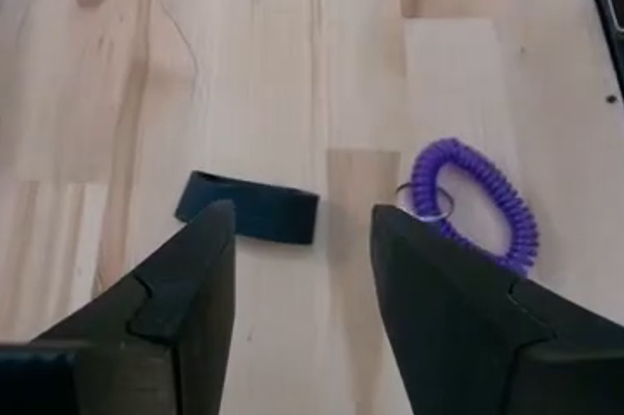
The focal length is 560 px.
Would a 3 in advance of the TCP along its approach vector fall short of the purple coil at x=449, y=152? yes
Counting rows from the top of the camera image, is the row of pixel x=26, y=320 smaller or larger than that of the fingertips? The row number is larger for pixel x=26, y=320.
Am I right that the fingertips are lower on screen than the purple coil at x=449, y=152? Yes.
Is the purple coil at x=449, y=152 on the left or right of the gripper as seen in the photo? Right, that's it.
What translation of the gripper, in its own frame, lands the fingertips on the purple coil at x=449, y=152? You'd move 2.9 in right, 1.2 in down and 4.7 in forward.
